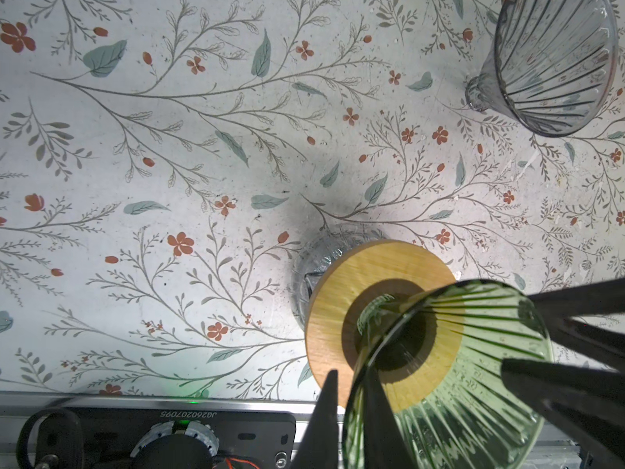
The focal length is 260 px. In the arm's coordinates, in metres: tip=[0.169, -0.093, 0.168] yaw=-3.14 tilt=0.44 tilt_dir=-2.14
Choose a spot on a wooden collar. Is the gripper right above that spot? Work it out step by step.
Wooden collar: pixel (352, 284)
Where the gripper would land: (324, 323)
Offset right in the image ≈ 0.016 m
Offset up in the image ≈ 0.019 m
Image right, in the arm's axes = (cos(yaw), sin(yaw)) = (cos(-3.14), sin(-3.14)) = (-1.000, -0.002)
Image up, in the arm's axes = (-sin(yaw), cos(yaw)) = (0.002, -1.000)
Move = offset right * image right + offset up * image up = 0.016 * (-1.000, -0.002) + 0.019 * (0.002, -1.000) = (-0.016, -0.019) m
Goal = tip + move = (0.169, -0.093) + (-0.016, -0.019) = (0.153, -0.112) m
Distance to move = sqrt((-0.016)^2 + (-0.019)^2) = 0.025 m
Lined up (within 0.02 m)? 0.025 >= 0.02, so no
